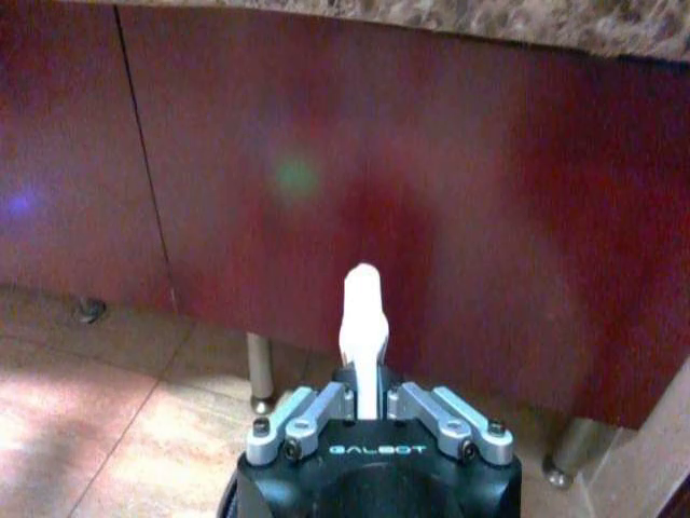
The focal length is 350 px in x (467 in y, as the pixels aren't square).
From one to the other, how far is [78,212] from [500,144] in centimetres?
65.3

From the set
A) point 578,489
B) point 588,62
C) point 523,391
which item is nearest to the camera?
point 588,62

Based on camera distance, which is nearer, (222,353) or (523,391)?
(523,391)

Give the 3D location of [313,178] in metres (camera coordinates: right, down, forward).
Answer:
(-0.048, -0.090, 0.481)

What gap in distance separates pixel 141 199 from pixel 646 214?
0.70 meters

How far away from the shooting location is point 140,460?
68.7cm

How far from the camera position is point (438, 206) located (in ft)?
1.53

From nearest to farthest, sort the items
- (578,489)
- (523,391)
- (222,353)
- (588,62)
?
(588,62)
(523,391)
(578,489)
(222,353)

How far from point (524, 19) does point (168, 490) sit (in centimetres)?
77.3

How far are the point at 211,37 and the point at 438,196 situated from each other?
319 mm

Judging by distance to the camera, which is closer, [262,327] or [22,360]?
[262,327]

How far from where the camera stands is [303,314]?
58.8cm

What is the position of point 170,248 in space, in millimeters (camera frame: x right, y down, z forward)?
(-293, -22, 578)

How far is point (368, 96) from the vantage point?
1.388 feet

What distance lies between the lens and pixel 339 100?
16.96 inches

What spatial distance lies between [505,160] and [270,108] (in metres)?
0.30

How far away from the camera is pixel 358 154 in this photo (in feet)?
1.50

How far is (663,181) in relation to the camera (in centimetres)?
40.6

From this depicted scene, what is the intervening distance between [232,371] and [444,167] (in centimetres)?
63.4

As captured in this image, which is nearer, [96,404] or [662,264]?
[662,264]

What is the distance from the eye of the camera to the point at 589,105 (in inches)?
15.20

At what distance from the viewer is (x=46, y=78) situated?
0.48m

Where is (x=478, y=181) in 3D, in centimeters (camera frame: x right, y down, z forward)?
(16.5, -8.0, 44.4)
